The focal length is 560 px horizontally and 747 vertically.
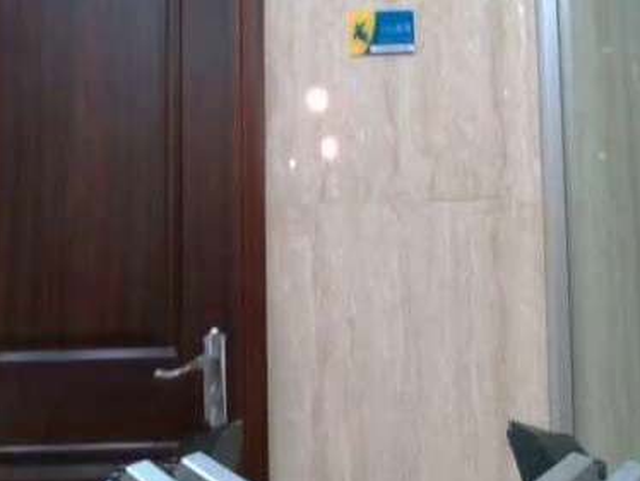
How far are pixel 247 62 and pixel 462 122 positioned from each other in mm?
400

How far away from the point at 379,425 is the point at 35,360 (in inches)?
26.89

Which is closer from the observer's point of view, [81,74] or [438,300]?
[438,300]

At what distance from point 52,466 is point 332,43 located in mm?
814

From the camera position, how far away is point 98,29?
116.3cm

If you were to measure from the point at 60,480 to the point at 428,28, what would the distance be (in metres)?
0.956

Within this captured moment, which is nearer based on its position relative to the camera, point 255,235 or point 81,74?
point 255,235

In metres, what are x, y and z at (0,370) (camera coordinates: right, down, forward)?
(-0.623, 0.191, 1.119)

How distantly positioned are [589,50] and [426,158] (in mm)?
329

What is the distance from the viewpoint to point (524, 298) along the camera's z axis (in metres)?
0.965

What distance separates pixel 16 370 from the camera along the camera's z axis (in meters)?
1.118

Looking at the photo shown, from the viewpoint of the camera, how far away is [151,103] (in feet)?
3.763

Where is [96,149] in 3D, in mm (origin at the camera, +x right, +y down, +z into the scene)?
(-446, -137, 1146)

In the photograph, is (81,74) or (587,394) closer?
(587,394)

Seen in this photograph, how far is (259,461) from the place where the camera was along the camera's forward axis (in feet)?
3.160

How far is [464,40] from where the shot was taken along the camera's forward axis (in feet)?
3.356

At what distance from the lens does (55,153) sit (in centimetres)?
114.8

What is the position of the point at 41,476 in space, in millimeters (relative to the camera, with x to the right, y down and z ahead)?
(-538, 344, 1101)

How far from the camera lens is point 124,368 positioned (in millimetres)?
1111

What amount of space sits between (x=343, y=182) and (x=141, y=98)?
0.445 metres

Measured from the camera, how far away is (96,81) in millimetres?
1155
